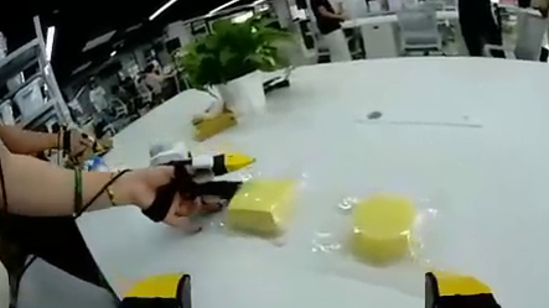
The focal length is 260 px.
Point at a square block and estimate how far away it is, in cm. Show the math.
Position in the image: (259, 204)
Opposite edges: (228, 207), (293, 207)
Size in pixels = 293 - 228 = 65 px
Physical size ≈ 9.6 cm
Distance = focal length · physical size / size in pixels = 260 · 9.6 / 65 = 38.4 cm
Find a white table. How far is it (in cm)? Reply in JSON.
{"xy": [529, 192], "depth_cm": 27.2}
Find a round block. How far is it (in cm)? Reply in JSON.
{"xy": [383, 226], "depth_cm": 27.2}
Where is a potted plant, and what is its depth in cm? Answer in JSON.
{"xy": [226, 56], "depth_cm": 64.4}
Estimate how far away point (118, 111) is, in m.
4.482
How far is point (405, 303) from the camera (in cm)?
22.2
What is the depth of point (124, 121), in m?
4.502
